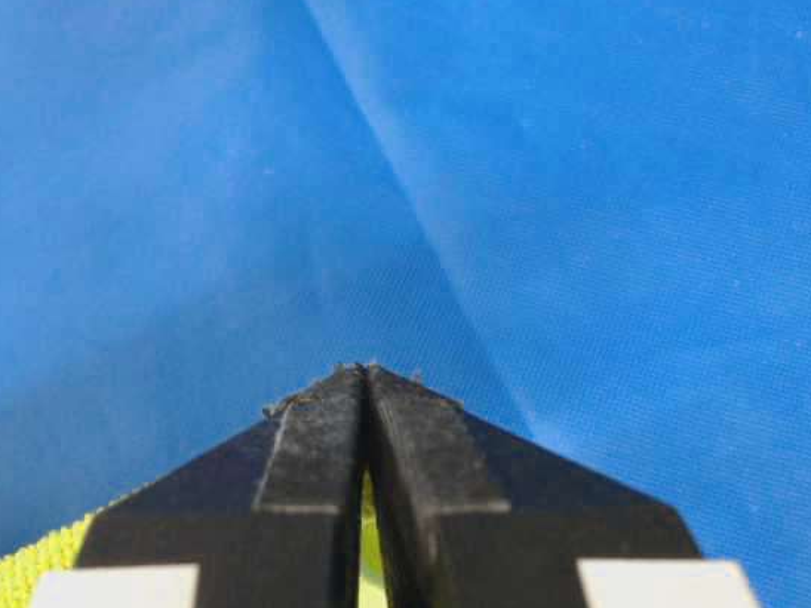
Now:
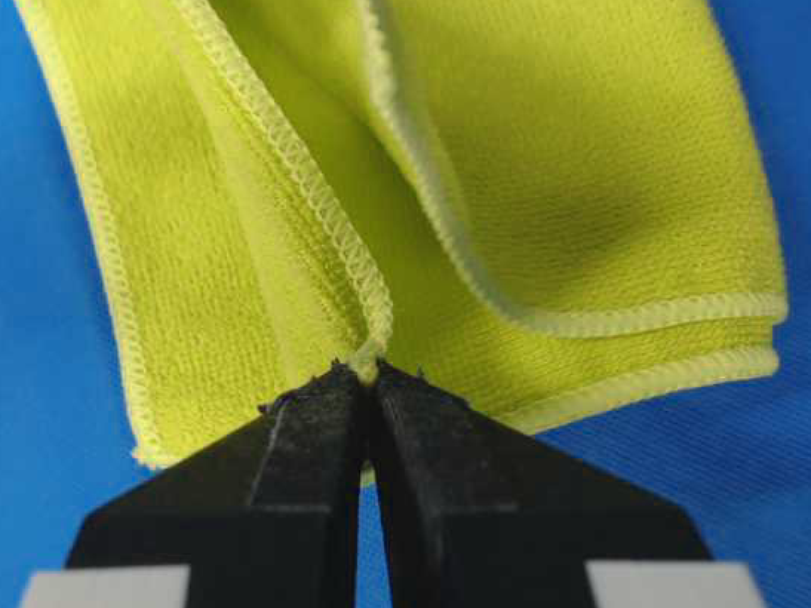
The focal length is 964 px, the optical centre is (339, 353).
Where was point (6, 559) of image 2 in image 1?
out of view
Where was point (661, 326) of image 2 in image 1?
out of view
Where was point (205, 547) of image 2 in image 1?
on the gripper
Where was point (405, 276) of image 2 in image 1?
out of view
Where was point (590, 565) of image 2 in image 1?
on the gripper
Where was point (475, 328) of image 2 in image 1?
out of view
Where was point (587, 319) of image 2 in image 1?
out of view
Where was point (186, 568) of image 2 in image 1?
on the gripper
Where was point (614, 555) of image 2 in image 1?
on the gripper
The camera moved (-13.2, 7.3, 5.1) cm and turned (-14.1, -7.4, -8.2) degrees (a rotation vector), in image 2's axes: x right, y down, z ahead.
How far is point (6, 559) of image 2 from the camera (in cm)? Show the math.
In image 1: out of view, so can't triangulate
Depth by eye ≈ 24.2 cm
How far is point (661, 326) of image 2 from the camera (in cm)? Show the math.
In image 1: out of view, so can't triangulate
Depth by eye ≈ 18.5 cm
